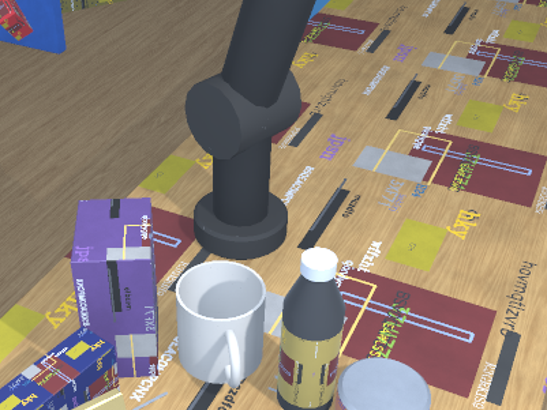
Operator: hey which is further back, the spot at pixel (454,34) or the spot at pixel (148,324)
Options: the spot at pixel (454,34) | the spot at pixel (148,324)
Robot: the spot at pixel (454,34)
Operator: Estimate how far from the lens the can at (382,401) is.
Options: 1.37 metres | 0.70 metres | 5.14 metres | 2.65 metres
Robot: 0.70 metres
Operator: Estimate the true distance between the can at (382,401) and the spot at pixel (238,293).
Options: 0.18 metres | 0.05 metres | 0.03 metres | 0.10 metres
Robot: 0.18 metres
Operator: Not the pixel distance, the real one: how far is the spot at pixel (41,121) from the spot at pixel (253,386)?
Options: 2.13 metres | 1.47 metres | 1.01 metres
Robot: 2.13 metres
Operator: what depth is the spot at pixel (41,121) at
Options: 12.12 metres | 5.69 metres | 2.67 metres
Robot: 2.67 metres
